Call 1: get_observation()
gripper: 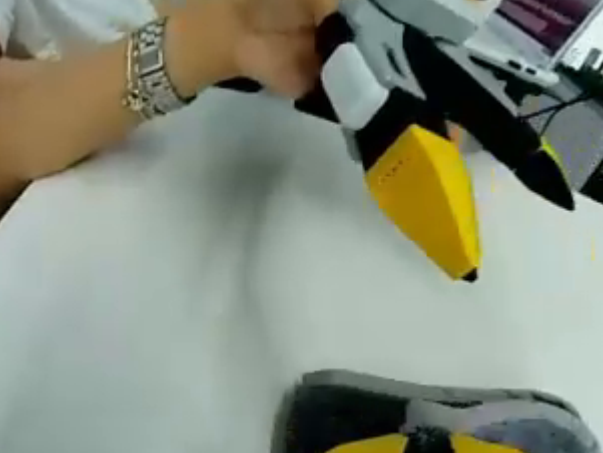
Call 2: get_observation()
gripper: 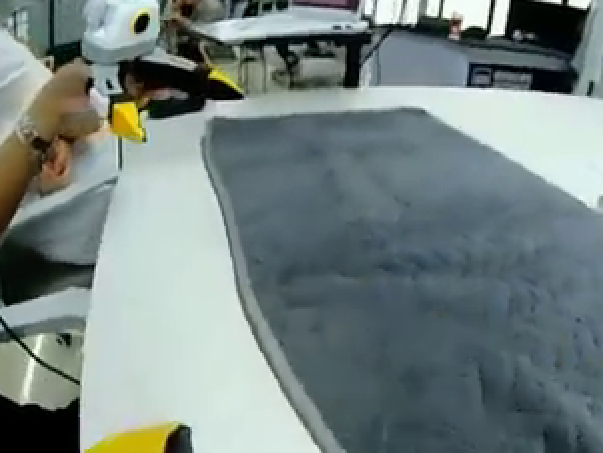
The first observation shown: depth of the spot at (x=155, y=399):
0.166 meters
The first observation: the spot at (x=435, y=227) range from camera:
0.128 meters
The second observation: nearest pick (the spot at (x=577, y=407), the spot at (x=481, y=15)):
The spot at (x=577, y=407)
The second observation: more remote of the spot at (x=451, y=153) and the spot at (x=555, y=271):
The spot at (x=451, y=153)
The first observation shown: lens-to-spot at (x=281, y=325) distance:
0.215 meters
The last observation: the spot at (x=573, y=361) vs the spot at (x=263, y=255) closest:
The spot at (x=573, y=361)
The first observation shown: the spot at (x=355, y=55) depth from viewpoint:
0.143 meters
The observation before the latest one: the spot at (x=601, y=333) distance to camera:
0.282 meters
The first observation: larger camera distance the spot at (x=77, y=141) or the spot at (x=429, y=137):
The spot at (x=77, y=141)
